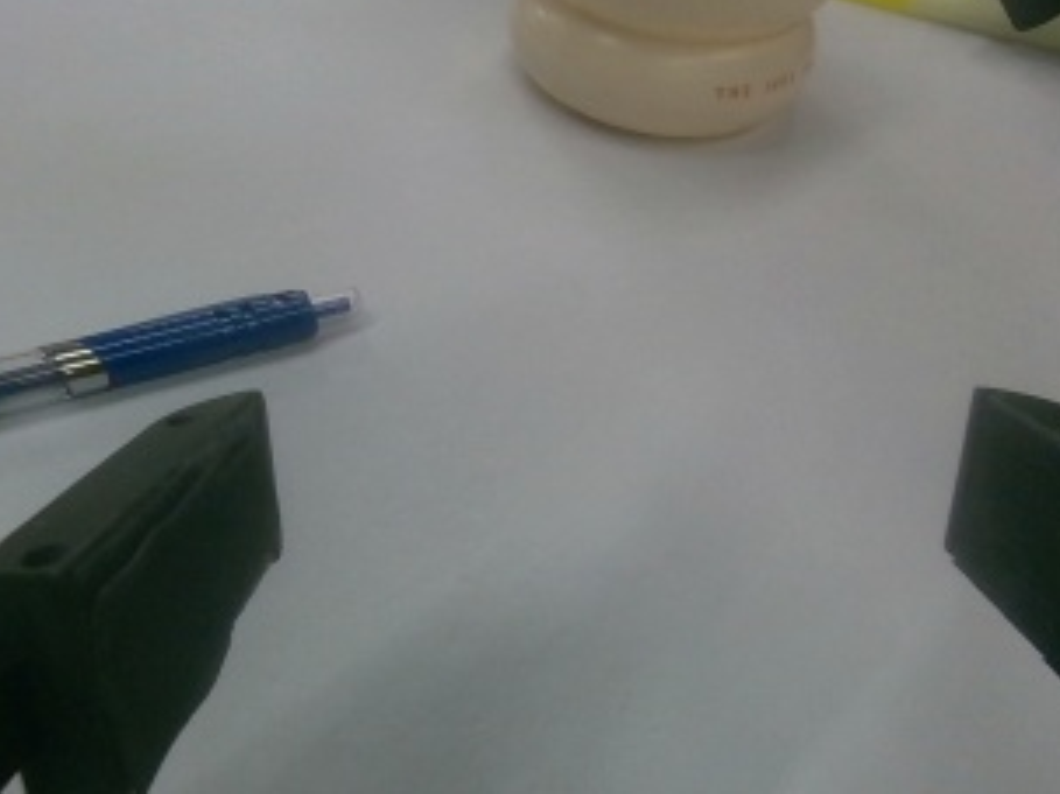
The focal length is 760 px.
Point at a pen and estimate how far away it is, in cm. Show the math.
Pixel: (61, 376)
Endpoints: (66, 341), (80, 396)
Span in the image = √((80 - 66)² + (396 - 341)²) = 57 px
Real span ≈ 1.1 cm
Depth = focal length · real span / span in the image = 760 · 1.1 / 57 = 14.7 cm
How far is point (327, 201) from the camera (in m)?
0.209
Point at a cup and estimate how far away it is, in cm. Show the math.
Pixel: (673, 43)
Endpoints: (516, 47), (813, 47)
Span in the image = 813 - 516 = 297 px
Real span ≈ 9.3 cm
Depth = focal length · real span / span in the image = 760 · 9.3 / 297 = 23.8 cm
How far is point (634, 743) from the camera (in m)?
0.124
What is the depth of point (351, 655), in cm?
12.9
